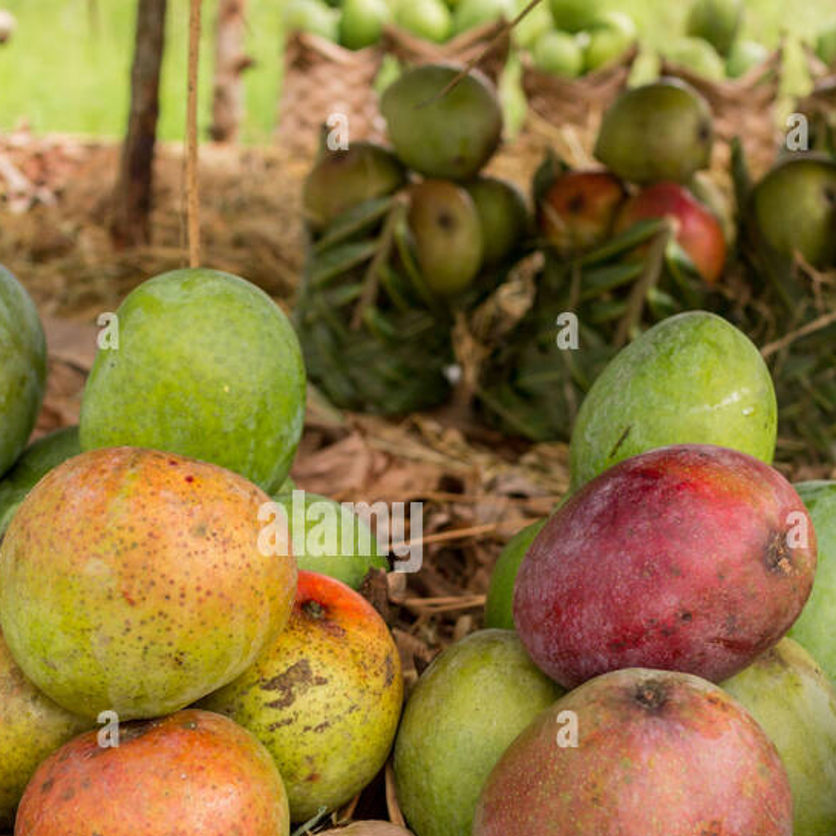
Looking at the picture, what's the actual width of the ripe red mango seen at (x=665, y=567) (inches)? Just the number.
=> 3.2
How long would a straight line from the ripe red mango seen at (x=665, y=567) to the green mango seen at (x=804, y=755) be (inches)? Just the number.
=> 3.5
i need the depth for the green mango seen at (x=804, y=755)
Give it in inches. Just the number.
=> 26.4
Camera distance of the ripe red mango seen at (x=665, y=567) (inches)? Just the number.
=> 25.6
